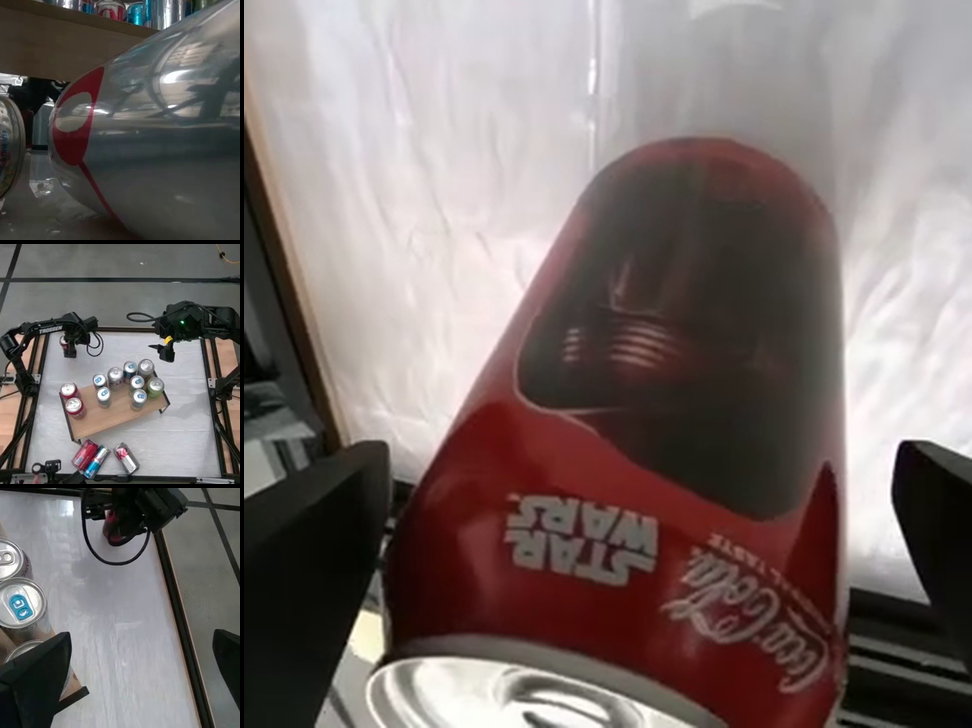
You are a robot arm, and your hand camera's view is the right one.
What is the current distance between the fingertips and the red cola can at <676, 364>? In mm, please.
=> Distance from the fingertips to the red cola can at <676, 364>: 19 millimeters.
